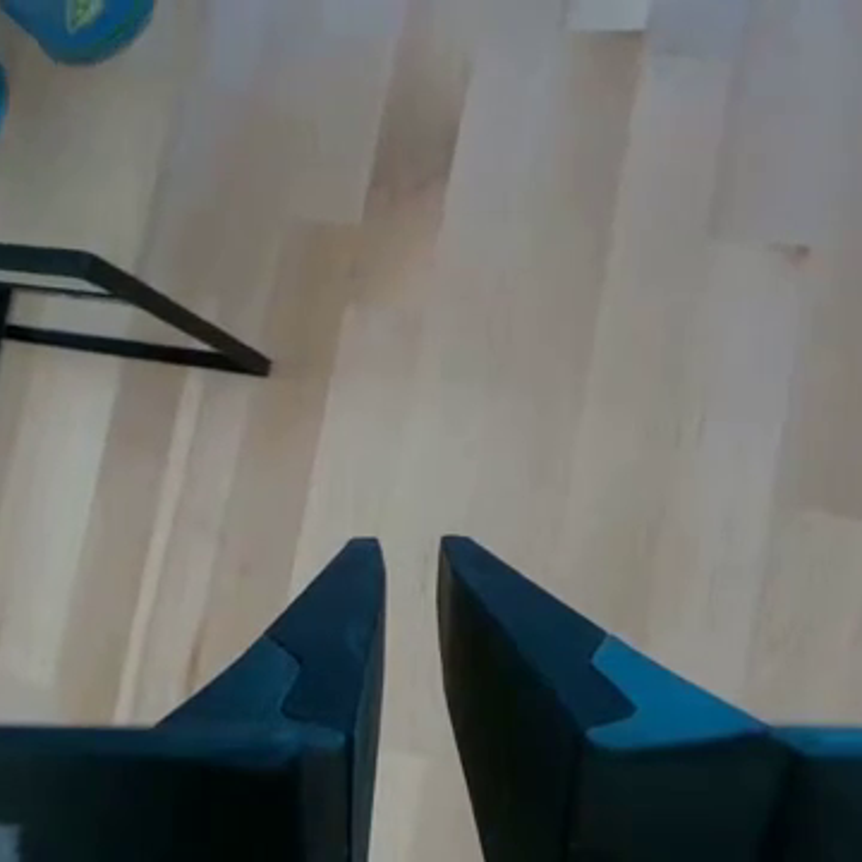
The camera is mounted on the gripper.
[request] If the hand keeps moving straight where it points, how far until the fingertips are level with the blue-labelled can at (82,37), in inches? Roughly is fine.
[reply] Approx. 11 in.
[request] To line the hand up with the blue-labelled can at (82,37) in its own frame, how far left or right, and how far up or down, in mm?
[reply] The gripper should go 120 mm left and 106 mm up.
